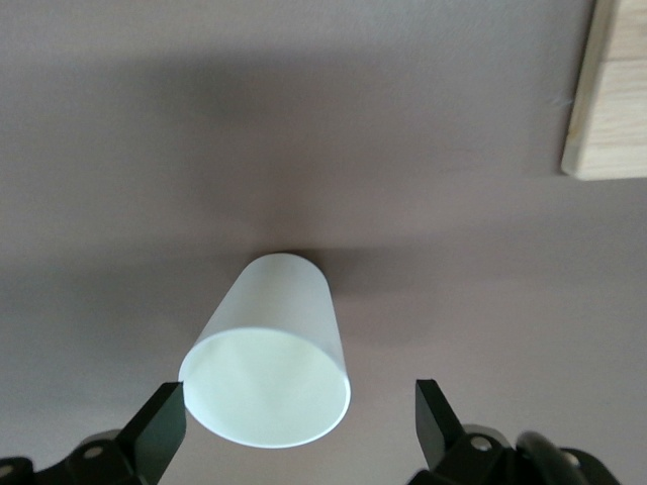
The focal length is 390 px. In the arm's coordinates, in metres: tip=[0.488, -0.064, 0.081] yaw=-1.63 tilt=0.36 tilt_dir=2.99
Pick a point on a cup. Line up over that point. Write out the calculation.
Cup: pixel (268, 348)
Where the gripper would land: (311, 279)
Gap right in the image ≈ -0.024 m
Gap up in the image ≈ -0.025 m
Image right, in the arm's axes = (cos(yaw), sin(yaw)) = (cos(-1.63), sin(-1.63)) = (-0.059, -0.998)
Image up, in the arm's axes = (-sin(yaw), cos(yaw)) = (0.998, -0.059)
Move = gap right × image right + gap up × image up = -0.024 × (-0.059, -0.998) + (-0.025) × (0.998, -0.059) = (-0.024, 0.025) m
New position = tip + move = (0.488, -0.064) + (-0.024, 0.025) = (0.464, -0.039) m
Distance to move = √((-0.024)² + 0.025²) = 0.035 m
Lined up to begin with (within 0.02 m)? 0.035 ≥ 0.02, so no
